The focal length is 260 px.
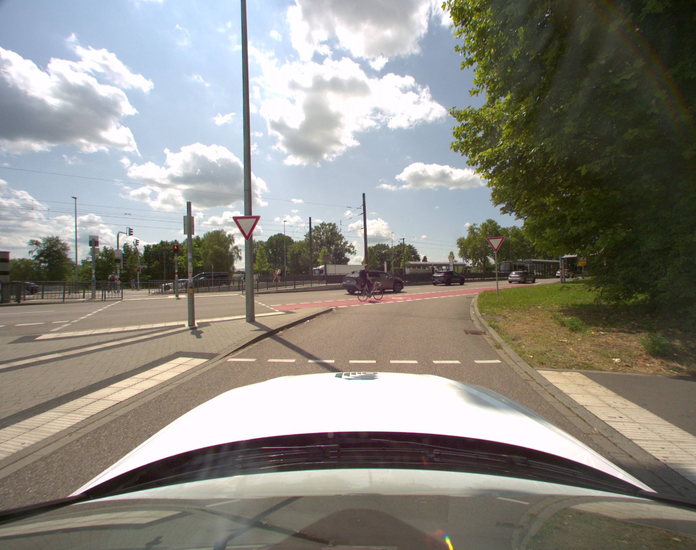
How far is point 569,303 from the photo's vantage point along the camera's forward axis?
8955mm

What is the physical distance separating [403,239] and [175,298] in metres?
20.7

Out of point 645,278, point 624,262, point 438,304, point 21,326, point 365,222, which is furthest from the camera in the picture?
point 365,222

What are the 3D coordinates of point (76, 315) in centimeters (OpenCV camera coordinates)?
(-1018, 152, 960)

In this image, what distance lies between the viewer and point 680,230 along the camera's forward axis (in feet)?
17.5

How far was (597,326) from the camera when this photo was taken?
19.2 feet

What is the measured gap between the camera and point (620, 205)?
21.8 feet

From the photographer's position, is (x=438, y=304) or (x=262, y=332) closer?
(x=262, y=332)

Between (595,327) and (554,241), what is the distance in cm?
295

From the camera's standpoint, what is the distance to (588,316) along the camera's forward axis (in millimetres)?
6539

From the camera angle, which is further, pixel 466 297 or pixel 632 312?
pixel 466 297

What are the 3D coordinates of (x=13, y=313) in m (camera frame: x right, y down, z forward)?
(-13.07, 1.52, 10.02)

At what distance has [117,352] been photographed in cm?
510

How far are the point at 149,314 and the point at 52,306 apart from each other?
7.04 metres

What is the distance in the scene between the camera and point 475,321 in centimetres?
809

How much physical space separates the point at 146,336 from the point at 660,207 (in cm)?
1220

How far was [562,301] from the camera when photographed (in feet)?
31.0

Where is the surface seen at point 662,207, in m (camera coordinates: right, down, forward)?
(6.96, -1.46, 5.86)

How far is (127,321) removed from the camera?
8.25m

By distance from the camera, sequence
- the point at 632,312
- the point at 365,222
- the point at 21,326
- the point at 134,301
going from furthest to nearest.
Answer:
the point at 365,222 → the point at 134,301 → the point at 21,326 → the point at 632,312

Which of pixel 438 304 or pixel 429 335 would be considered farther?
pixel 438 304

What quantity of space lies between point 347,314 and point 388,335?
3.21m

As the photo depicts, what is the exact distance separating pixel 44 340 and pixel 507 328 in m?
11.1
